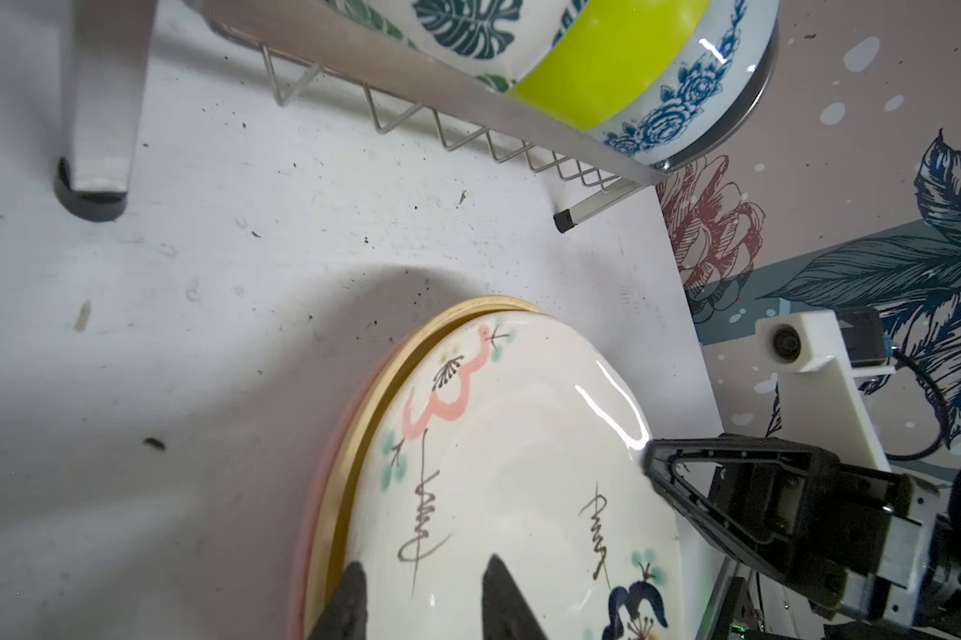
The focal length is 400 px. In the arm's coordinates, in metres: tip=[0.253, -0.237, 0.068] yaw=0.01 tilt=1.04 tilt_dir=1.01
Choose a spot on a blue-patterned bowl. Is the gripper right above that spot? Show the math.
Blue-patterned bowl: at (697, 90)
Spot straight below the gripper: (308, 558)
Gap right in the picture ≈ 0.121 m
Gap up in the picture ≈ 0.187 m
Picture right, in the arm's axes = (cos(yaw), sin(yaw)) = (cos(0.01), sin(0.01)) = (1.000, 0.010)
Picture up, in the arm's axes = (-sin(yaw), cos(yaw)) = (-0.010, 1.000)
Move = gap right * picture right + gap up * picture up = 0.121 * (1.000, 0.010) + 0.187 * (-0.010, 1.000) = (0.119, 0.188) m
Target = tip + move = (0.253, -0.237) + (0.119, 0.188) = (0.372, -0.049) m
Length of the move = sqrt(0.119^2 + 0.188^2) = 0.222 m
Lined up (within 0.02 m)? 0.222 >= 0.02, so no
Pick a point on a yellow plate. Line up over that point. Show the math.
Yellow plate: at (625, 38)
Spot straight below the gripper: (308, 558)
Gap right in the picture ≈ 0.043 m
Gap up in the picture ≈ 0.152 m
Picture right, in the arm's axes = (cos(yaw), sin(yaw)) = (cos(0.01), sin(0.01)) = (1.000, 0.010)
Picture up, in the arm's axes = (-sin(yaw), cos(yaw)) = (-0.010, 1.000)
Move = gap right * picture right + gap up * picture up = 0.043 * (1.000, 0.010) + 0.152 * (-0.010, 1.000) = (0.041, 0.152) m
Target = tip + move = (0.253, -0.237) + (0.041, 0.152) = (0.294, -0.085) m
Length of the move = sqrt(0.041^2 + 0.152^2) = 0.157 m
Lined up before moving (within 0.02 m)? 0.157 >= 0.02, so no
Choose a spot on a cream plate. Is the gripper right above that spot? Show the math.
Cream plate: at (503, 455)
Spot straight below the gripper: (308, 558)
Gap right in the picture ≈ 0.071 m
Gap up in the picture ≈ 0.032 m
Picture right, in the arm's axes = (cos(yaw), sin(yaw)) = (cos(0.01), sin(0.01)) = (1.000, 0.010)
Picture up, in the arm's axes = (-sin(yaw), cos(yaw)) = (-0.010, 1.000)
Move = gap right * picture right + gap up * picture up = 0.071 * (1.000, 0.010) + 0.032 * (-0.010, 1.000) = (0.071, 0.033) m
Target = tip + move = (0.253, -0.237) + (0.071, 0.033) = (0.324, -0.204) m
Length of the move = sqrt(0.071^2 + 0.033^2) = 0.078 m
Lined up (within 0.02 m)? 0.078 >= 0.02, so no
